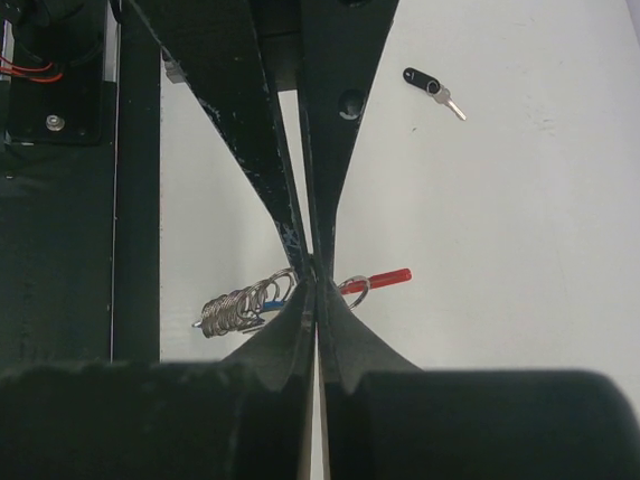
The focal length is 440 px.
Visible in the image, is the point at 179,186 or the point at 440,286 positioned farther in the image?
the point at 440,286

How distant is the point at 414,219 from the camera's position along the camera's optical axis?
0.465 metres

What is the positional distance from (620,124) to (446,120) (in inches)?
11.46

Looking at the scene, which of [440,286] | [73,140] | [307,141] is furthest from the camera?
[440,286]

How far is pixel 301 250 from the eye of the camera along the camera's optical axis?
0.155 metres

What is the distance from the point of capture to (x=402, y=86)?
50.5 centimetres

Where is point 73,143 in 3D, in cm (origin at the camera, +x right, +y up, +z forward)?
(-21.1, 8.2, 37.0)

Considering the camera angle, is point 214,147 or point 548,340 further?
point 548,340

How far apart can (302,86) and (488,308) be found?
416 millimetres

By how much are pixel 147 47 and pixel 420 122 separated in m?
0.299

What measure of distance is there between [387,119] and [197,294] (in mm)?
280

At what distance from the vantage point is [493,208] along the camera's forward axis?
19.81 inches

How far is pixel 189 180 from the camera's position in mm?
400

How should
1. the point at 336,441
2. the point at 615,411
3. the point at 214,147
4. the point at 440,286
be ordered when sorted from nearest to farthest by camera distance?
the point at 615,411
the point at 336,441
the point at 214,147
the point at 440,286

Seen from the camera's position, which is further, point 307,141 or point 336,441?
point 307,141

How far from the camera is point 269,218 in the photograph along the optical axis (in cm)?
41.4

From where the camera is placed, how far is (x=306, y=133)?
124mm

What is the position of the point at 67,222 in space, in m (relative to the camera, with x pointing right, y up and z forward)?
(-0.207, 0.015, 0.355)

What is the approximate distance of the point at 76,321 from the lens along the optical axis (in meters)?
0.341

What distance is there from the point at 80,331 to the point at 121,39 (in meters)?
0.274

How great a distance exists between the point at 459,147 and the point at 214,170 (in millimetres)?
284

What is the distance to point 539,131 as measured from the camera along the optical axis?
0.557 m

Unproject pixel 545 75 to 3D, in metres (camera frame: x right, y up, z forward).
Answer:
(0.306, 0.224, 0.587)
